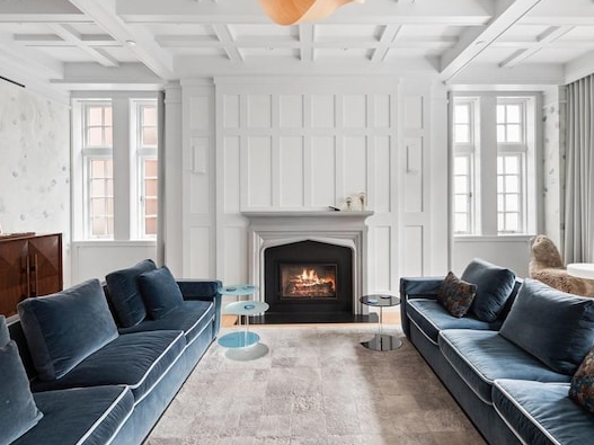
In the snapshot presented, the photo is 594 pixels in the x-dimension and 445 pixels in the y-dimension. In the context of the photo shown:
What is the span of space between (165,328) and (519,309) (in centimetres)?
247

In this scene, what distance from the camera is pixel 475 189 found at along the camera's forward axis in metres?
5.58

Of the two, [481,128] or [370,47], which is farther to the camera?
[481,128]

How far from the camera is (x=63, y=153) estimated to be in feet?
18.3

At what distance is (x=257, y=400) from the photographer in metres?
2.66

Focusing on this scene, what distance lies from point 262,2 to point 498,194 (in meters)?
4.67

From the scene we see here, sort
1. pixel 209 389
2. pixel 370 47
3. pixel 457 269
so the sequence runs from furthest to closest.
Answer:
pixel 457 269 → pixel 370 47 → pixel 209 389

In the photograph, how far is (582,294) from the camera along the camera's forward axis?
4.24 m

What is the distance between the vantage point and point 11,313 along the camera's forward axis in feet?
13.0

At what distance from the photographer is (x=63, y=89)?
5485mm

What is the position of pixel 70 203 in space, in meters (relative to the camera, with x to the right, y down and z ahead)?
(-3.15, -0.27, 5.72)

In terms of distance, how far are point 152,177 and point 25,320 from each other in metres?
3.89

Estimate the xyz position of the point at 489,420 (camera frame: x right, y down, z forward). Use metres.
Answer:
(1.00, 1.03, 2.00)

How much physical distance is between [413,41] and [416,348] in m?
3.29

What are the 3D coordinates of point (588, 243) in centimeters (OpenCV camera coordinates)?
(351, 26, 461)

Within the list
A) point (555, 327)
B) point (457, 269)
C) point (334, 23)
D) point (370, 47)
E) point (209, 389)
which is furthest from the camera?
point (457, 269)

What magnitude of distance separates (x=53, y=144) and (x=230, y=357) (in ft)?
12.8

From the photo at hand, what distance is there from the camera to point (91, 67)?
5.18 meters

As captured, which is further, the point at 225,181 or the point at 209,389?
the point at 225,181

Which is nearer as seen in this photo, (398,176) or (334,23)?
(334,23)

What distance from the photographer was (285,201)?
504 centimetres

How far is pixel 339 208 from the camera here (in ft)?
16.4

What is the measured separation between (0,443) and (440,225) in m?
4.76
